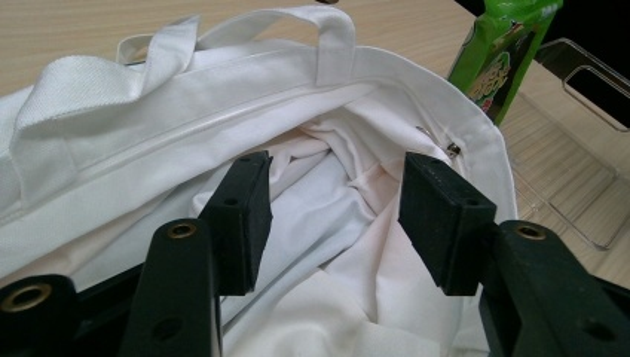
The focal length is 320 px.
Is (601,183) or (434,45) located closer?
(601,183)

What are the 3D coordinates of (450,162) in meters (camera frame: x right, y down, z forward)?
(0.090, -0.011, 0.215)

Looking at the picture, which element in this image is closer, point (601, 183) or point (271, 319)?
point (271, 319)

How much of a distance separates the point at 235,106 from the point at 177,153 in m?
0.04

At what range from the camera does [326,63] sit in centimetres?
21.0

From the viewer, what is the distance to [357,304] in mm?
203

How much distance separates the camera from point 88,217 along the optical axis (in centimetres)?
15.1

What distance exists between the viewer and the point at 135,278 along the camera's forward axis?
0.07 metres

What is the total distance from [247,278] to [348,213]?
6.26 inches

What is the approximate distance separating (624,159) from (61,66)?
549mm

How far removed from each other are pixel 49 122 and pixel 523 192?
1.210 ft

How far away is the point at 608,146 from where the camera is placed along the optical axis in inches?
15.82

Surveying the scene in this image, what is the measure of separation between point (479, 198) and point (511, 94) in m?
0.27

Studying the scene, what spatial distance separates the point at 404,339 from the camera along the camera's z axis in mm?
162

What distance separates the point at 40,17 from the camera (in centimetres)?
29.8

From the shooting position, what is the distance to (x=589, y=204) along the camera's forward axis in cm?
33.2

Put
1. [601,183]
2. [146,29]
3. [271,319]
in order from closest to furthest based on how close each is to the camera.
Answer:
[271,319]
[146,29]
[601,183]

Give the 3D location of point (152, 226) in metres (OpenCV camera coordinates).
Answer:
(-0.104, 0.031, 0.205)

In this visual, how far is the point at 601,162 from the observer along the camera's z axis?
38.0 centimetres

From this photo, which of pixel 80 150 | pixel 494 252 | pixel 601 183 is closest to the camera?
pixel 494 252

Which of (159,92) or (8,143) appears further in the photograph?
(159,92)

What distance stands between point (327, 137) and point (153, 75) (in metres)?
0.13

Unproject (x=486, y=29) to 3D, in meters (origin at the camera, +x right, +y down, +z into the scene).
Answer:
(0.112, -0.097, 0.208)
